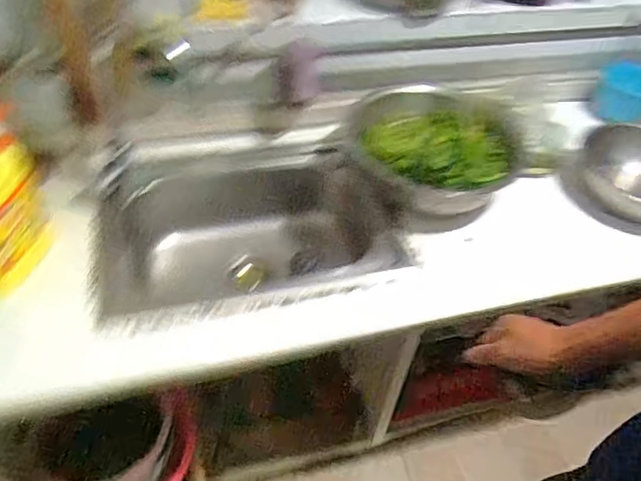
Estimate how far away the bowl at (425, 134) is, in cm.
105.4
